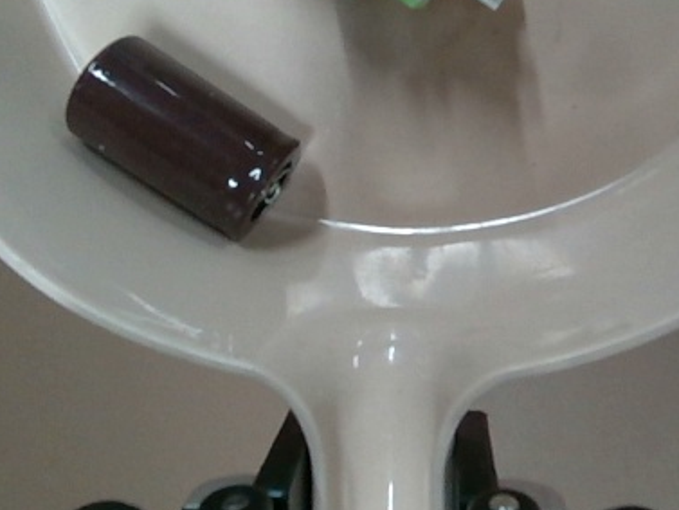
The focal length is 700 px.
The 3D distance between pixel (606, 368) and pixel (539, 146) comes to 24.6 cm.
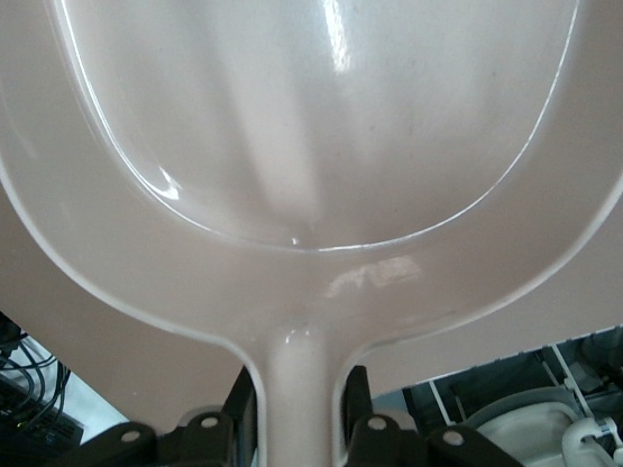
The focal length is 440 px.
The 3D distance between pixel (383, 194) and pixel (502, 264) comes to 5.5 cm.
